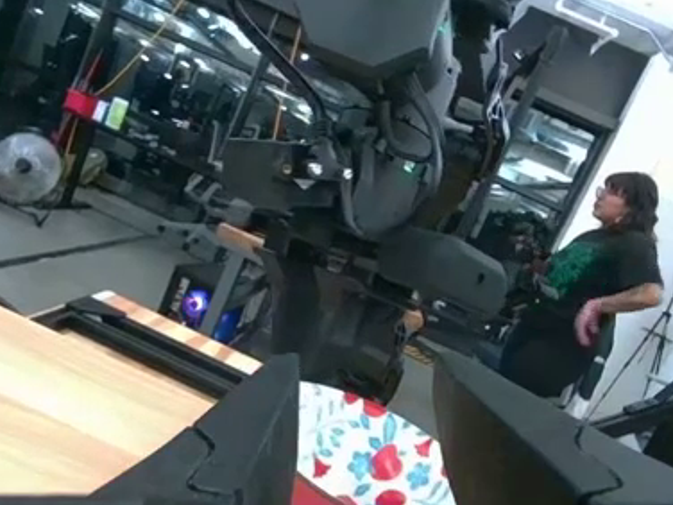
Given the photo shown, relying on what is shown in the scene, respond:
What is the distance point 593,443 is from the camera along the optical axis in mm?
70

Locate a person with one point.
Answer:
[609, 276]

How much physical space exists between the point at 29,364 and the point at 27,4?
4794 mm

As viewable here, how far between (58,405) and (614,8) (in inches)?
178.93

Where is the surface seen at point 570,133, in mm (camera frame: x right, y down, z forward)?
(1609, -816, 4085)

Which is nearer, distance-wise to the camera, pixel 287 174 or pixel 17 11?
pixel 287 174

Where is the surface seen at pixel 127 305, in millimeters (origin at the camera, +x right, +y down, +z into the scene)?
(-308, 78, 843)

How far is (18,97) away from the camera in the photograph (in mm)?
4240

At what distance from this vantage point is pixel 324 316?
31.6 cm

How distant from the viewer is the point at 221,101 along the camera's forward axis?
430.2 centimetres

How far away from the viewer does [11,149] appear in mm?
3567

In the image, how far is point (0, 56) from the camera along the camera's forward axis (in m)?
4.219

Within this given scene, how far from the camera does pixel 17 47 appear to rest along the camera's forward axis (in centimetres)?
421.7

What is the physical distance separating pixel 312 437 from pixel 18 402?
145 millimetres

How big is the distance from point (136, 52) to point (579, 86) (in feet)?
10.285

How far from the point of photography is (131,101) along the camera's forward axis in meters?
4.216

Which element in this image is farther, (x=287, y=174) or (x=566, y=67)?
(x=566, y=67)

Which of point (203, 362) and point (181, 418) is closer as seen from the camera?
point (181, 418)
